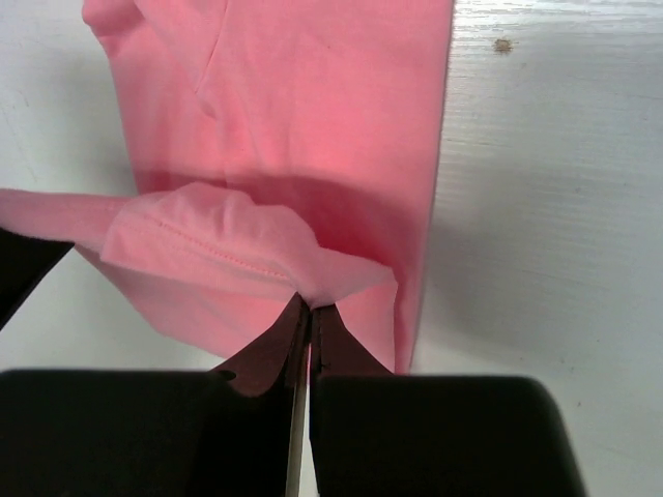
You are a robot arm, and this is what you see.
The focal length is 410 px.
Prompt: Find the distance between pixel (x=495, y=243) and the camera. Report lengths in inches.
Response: 7.5in

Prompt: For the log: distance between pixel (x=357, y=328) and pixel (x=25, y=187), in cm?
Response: 30.7cm

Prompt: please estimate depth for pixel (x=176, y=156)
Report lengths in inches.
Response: 9.7in

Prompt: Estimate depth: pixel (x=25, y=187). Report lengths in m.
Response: 0.331m

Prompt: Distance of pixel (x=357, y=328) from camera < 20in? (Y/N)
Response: Y

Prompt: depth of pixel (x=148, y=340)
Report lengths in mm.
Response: 359mm

